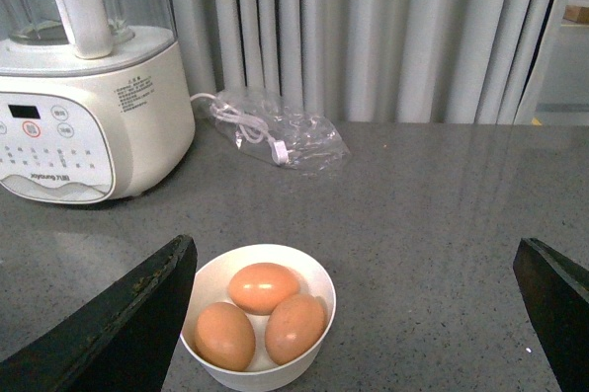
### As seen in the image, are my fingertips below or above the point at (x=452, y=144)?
In the image, the fingertips are below the point at (x=452, y=144).

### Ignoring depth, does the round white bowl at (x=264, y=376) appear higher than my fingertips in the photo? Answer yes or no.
No.

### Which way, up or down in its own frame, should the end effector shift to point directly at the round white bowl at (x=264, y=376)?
Move down.

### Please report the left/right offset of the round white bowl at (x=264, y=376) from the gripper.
It comes to 4.3 cm to the left.

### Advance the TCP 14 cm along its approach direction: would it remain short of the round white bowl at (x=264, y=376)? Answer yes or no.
No

